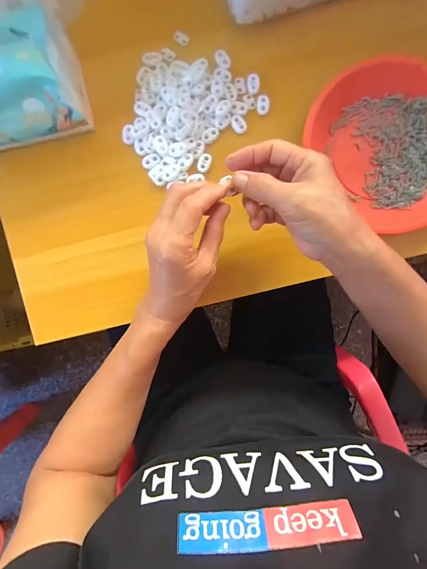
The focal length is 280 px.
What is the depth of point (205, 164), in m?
0.334
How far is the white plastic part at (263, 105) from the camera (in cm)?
33.7
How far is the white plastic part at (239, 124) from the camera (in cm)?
33.6
